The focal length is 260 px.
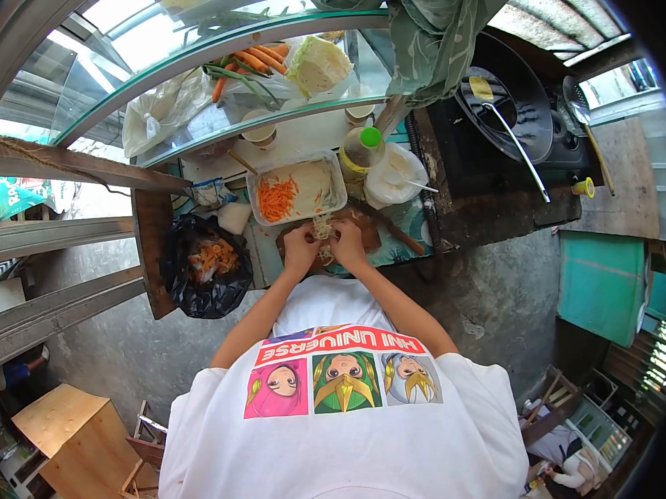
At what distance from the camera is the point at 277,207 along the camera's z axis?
563 mm

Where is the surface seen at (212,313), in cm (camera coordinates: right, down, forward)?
(-25.4, 13.7, 49.3)

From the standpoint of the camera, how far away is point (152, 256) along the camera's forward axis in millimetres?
461

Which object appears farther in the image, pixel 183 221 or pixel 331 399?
pixel 183 221

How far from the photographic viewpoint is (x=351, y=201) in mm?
584

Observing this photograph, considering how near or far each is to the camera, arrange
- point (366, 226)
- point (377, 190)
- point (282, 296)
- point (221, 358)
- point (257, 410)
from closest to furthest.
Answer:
1. point (257, 410)
2. point (221, 358)
3. point (282, 296)
4. point (377, 190)
5. point (366, 226)

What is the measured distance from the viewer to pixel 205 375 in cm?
29.1

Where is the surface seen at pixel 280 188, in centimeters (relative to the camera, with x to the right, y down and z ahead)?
(-11.8, -13.9, 56.4)

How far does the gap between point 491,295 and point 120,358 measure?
2.74 metres

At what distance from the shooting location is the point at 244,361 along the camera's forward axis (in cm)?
27.3

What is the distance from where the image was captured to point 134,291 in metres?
0.40

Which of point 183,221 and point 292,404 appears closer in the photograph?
point 292,404

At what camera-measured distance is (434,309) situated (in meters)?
1.47

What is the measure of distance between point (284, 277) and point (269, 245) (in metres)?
0.16

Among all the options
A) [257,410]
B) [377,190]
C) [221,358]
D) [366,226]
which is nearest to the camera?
[257,410]

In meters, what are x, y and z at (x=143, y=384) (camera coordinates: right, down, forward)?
(-1.458, 1.063, 1.381)

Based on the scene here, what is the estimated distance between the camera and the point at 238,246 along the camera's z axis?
564 mm

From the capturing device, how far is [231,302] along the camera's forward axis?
0.52m

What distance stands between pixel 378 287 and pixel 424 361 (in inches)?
7.76

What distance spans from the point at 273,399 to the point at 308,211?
43.3 centimetres

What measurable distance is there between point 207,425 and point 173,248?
0.43 metres

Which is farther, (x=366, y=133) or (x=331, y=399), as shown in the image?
(x=366, y=133)

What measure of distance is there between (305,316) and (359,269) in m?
0.13
